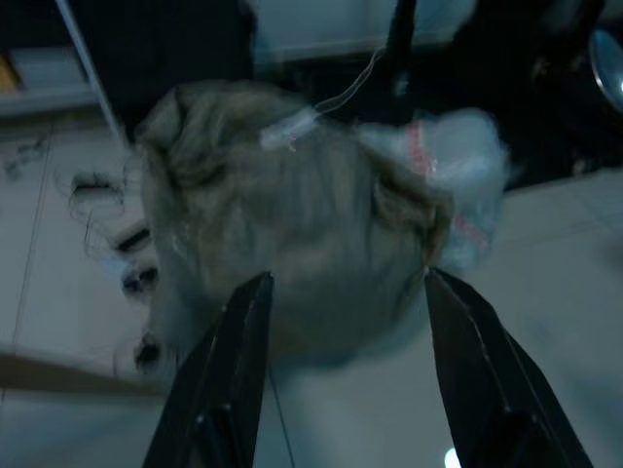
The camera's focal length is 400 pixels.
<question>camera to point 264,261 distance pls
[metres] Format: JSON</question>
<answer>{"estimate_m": 0.639}</answer>
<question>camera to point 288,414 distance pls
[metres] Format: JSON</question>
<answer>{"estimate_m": 0.830}</answer>
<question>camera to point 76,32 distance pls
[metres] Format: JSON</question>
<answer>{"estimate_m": 1.080}</answer>
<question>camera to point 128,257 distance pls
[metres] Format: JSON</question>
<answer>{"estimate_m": 1.070}</answer>
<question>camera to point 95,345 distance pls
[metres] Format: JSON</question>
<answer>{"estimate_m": 0.914}</answer>
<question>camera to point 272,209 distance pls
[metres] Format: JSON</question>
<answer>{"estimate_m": 0.654}</answer>
